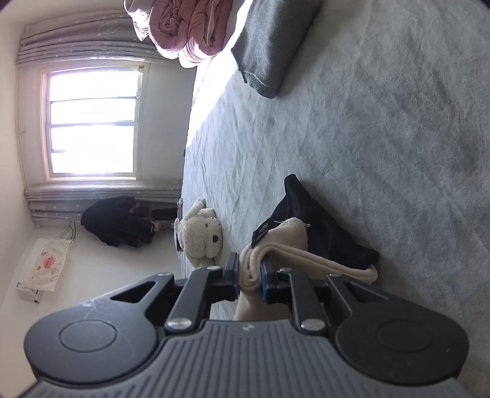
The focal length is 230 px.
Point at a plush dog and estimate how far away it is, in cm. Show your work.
Location: (201, 233)
Edge pixels: (180, 245), (221, 224)
Span in pixels = √((221 - 180)² + (245 - 224)²) = 46 px
Real span ≈ 13.7 cm
Distance from the camera = focal length · real span / span in pixels = 230 · 13.7 / 46 = 68.5 cm
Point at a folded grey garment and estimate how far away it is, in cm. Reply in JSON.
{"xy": [269, 46], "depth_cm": 26.9}
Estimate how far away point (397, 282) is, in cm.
14.9
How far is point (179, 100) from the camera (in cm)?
224.3
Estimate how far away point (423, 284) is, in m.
0.126
